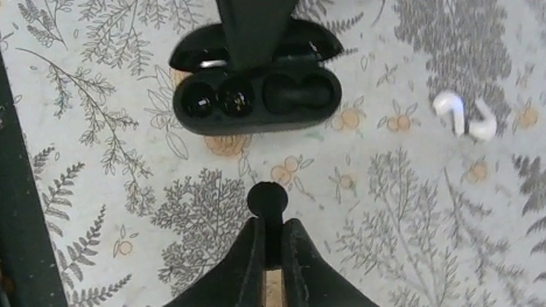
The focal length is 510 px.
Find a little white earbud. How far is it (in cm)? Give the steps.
Position in the image: (448, 103)
Edge pixels: (438, 94), (465, 124)
Size in the image = √((465 - 438)² + (124 - 94)²) = 40 px
Real size ≈ 2.7 cm
Distance from the camera = focal length × real size / size in the image = 510 × 2.7 / 40 = 34.4 cm
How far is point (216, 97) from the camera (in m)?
0.20
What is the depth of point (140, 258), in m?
0.29
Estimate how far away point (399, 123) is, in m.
0.34
